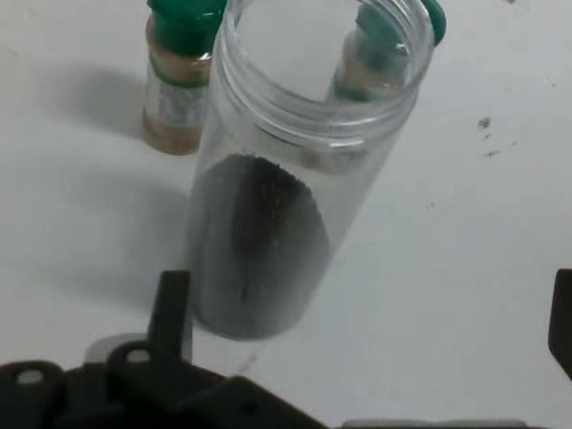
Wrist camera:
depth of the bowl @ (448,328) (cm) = Can't see any bowl.
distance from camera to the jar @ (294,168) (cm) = 25.6
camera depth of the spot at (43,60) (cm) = 43.0
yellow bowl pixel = No yellow bowl in view.
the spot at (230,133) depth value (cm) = 25.5
